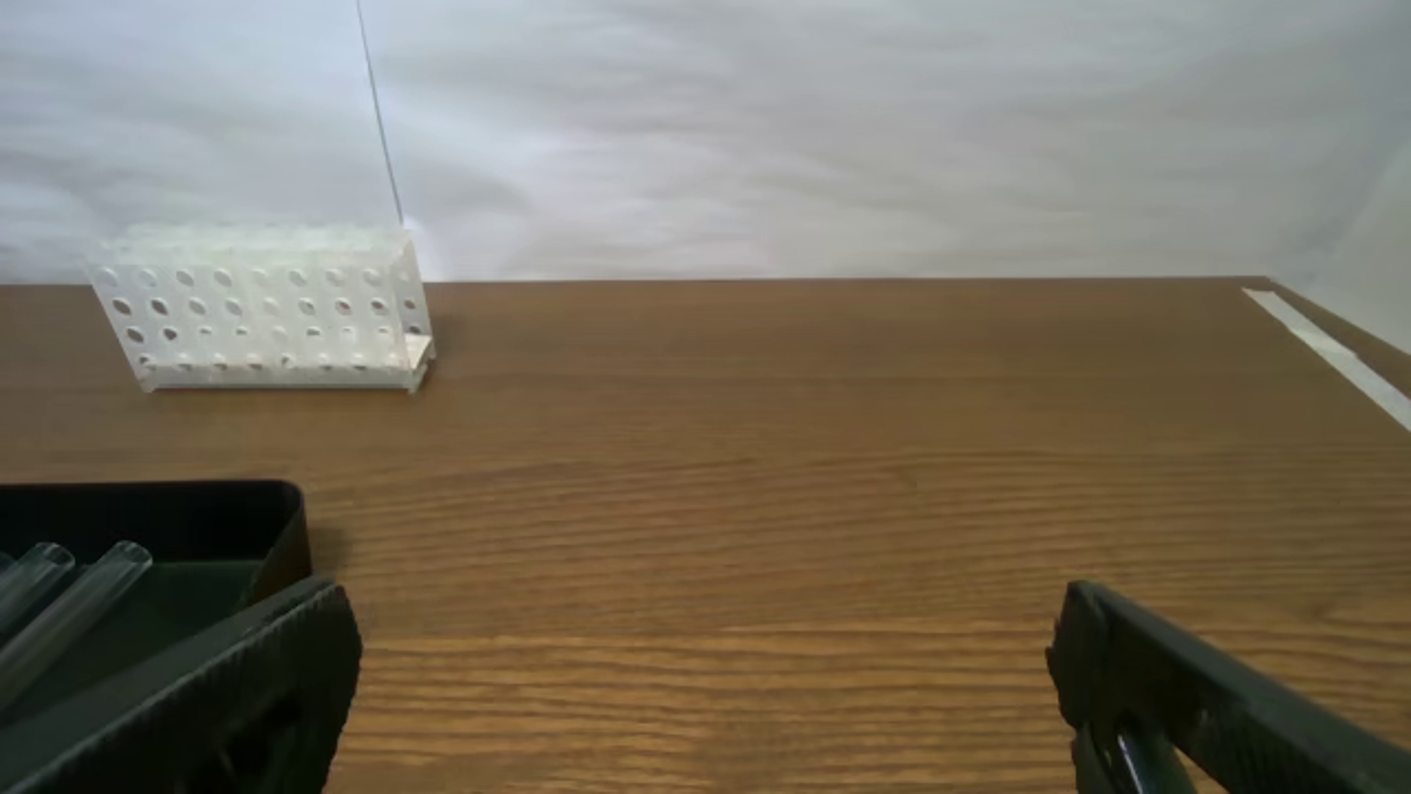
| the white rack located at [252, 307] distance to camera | 0.423 m |
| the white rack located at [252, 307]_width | 0.098 m |
